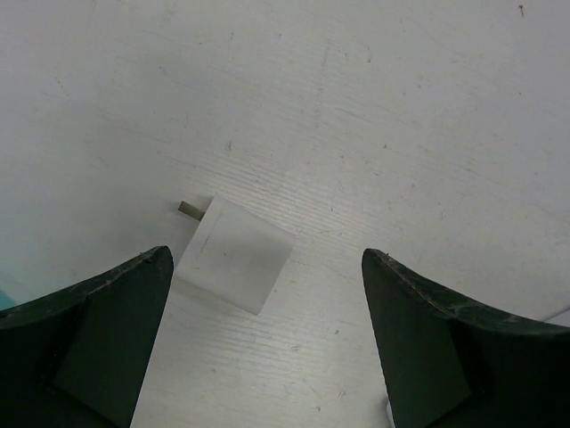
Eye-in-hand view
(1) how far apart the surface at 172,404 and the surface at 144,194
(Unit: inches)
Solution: 5.4 in
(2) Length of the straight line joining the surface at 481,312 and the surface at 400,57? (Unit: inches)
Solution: 9.0 in
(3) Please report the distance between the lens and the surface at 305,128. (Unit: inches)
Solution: 9.5 in
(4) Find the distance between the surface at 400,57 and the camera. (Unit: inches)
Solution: 10.0 in
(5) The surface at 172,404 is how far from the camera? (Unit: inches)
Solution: 8.9 in
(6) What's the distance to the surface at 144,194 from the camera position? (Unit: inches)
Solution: 8.7 in
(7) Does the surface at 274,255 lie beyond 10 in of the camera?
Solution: no
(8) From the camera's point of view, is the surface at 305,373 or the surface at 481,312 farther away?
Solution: the surface at 305,373
